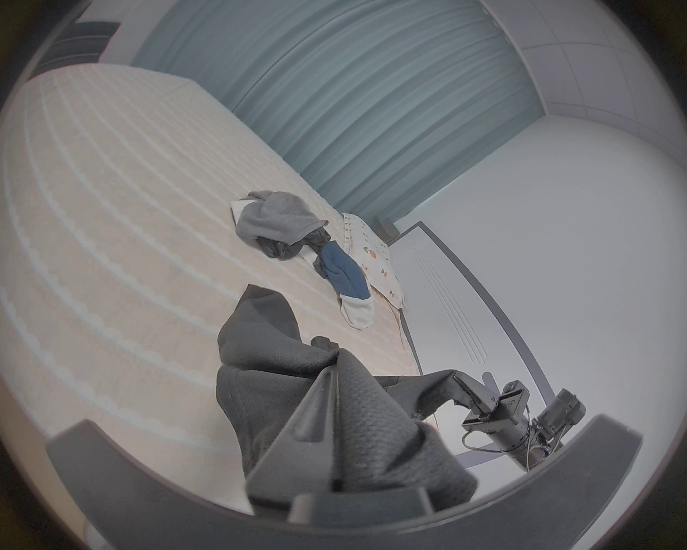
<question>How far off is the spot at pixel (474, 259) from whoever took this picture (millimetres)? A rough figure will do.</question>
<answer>873 mm</answer>
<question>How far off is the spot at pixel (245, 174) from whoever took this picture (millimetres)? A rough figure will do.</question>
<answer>571 mm</answer>
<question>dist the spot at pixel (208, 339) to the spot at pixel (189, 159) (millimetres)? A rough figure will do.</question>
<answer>487 mm</answer>
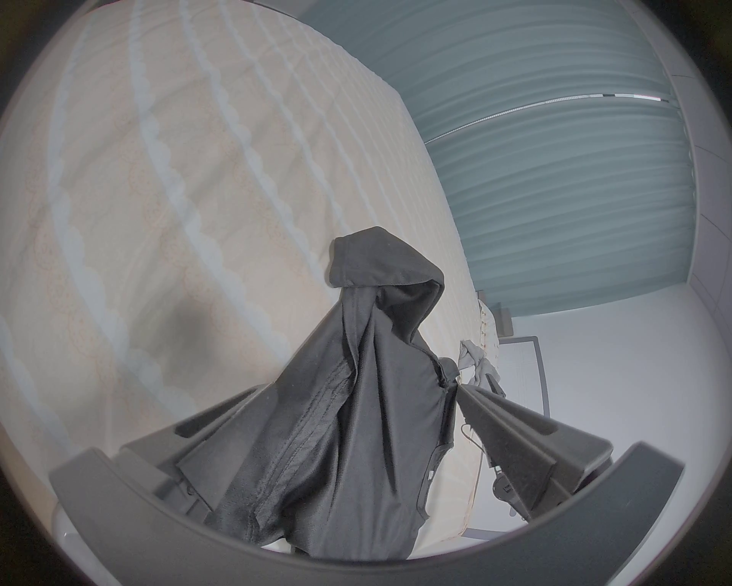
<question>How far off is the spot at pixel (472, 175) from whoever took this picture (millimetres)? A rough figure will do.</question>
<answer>1126 mm</answer>
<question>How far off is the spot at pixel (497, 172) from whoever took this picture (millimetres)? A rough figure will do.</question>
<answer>1042 mm</answer>
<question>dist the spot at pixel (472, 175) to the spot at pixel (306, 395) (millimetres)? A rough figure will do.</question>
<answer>1538 mm</answer>
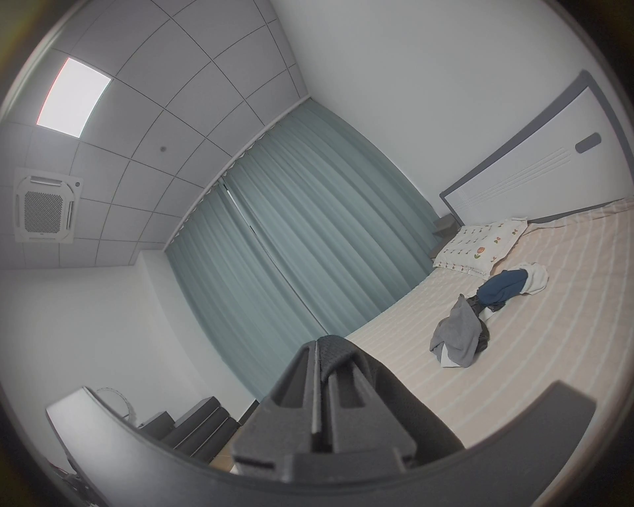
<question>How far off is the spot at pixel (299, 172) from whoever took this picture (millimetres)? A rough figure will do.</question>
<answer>1831 mm</answer>
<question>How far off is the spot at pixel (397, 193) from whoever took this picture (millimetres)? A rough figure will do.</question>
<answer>1612 mm</answer>
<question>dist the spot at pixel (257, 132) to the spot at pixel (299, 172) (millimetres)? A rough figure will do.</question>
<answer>897 mm</answer>
